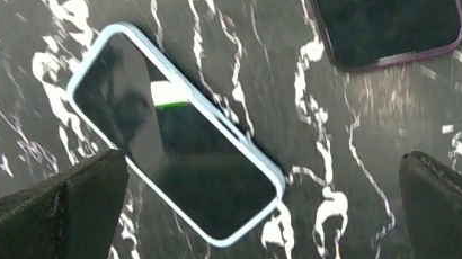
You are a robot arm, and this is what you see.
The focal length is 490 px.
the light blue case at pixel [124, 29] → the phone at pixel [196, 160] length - 9.4 cm
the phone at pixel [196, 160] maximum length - 15.7 cm
